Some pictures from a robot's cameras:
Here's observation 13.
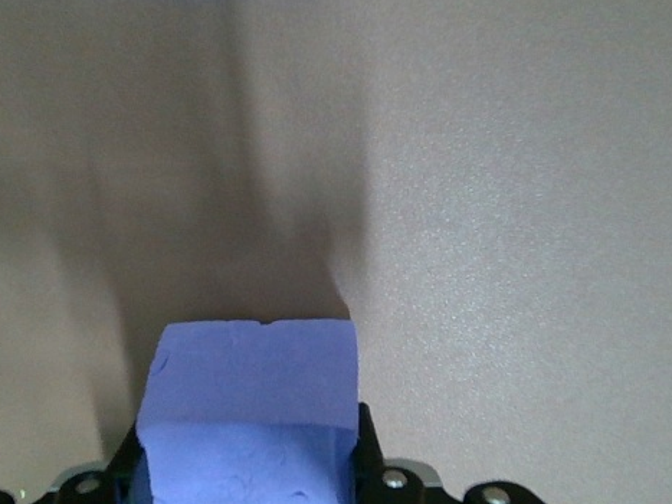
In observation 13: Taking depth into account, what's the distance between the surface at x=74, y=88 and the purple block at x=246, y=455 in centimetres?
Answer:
11.6 cm
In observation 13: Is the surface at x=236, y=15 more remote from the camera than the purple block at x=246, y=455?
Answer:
yes
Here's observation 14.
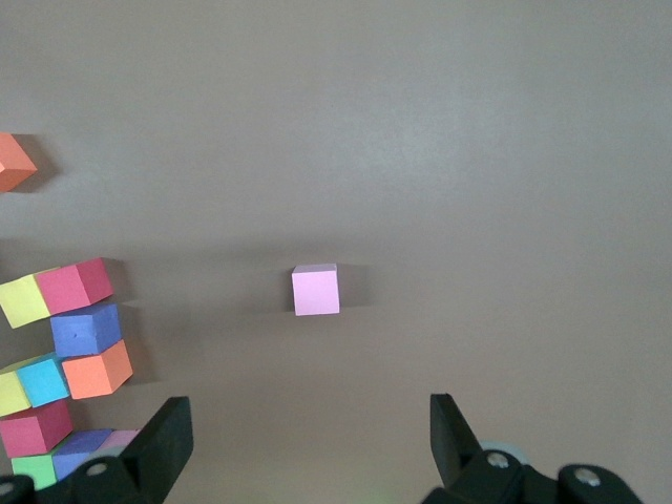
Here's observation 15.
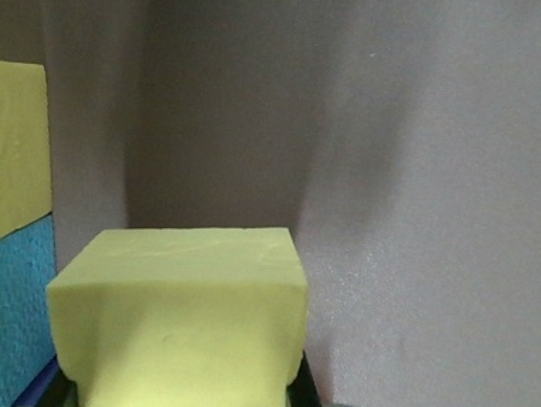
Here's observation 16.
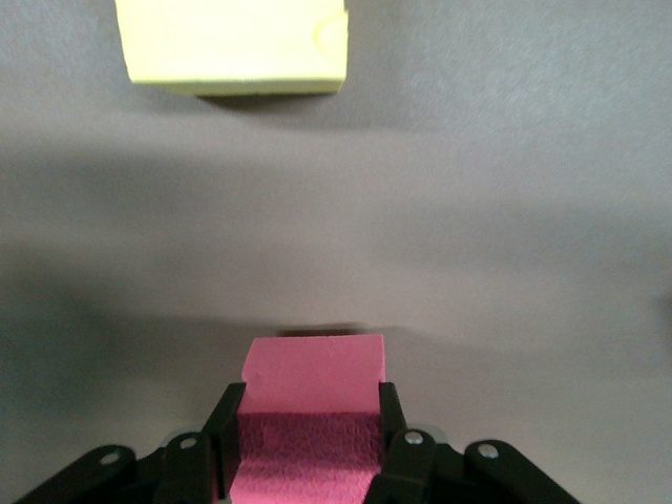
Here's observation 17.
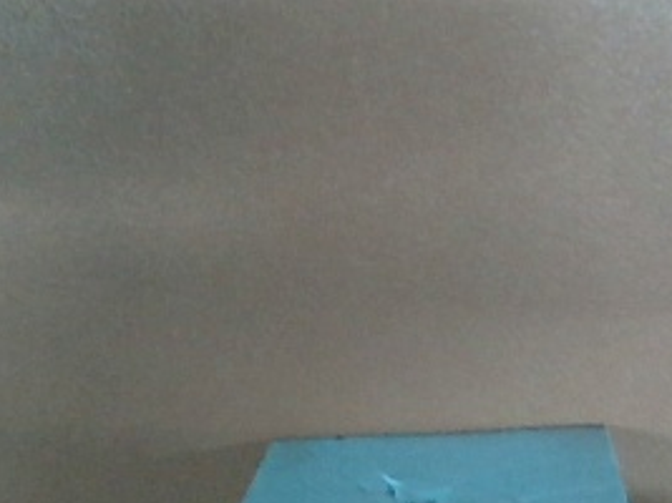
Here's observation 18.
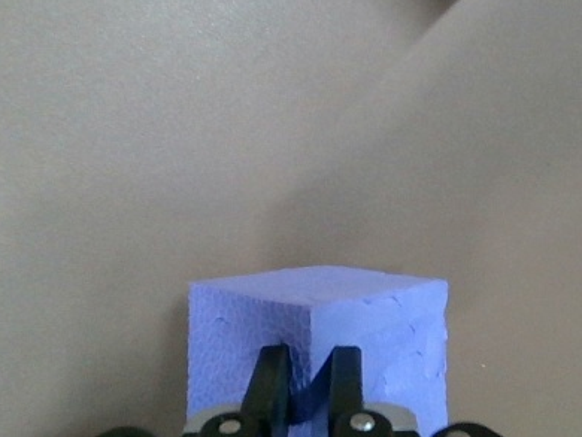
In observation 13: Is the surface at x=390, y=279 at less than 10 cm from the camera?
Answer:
no
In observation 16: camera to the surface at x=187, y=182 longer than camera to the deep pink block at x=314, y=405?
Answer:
yes
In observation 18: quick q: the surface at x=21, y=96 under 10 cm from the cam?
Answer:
no
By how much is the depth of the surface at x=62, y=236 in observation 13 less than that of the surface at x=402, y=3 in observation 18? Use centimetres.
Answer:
6.2 cm
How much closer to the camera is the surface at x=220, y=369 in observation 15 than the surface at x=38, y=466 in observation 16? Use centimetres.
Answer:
10.1 cm
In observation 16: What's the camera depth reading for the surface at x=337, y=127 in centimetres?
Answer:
18.1 cm
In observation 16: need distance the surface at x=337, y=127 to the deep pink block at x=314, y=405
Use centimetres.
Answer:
11.6 cm
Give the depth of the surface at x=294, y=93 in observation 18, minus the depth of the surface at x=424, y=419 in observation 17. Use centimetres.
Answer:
6.1 cm
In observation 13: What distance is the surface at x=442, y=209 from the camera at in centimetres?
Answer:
17.7 cm
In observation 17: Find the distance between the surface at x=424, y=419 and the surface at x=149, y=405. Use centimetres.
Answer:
5.0 cm
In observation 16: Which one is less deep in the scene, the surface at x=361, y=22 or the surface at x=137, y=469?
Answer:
the surface at x=137, y=469
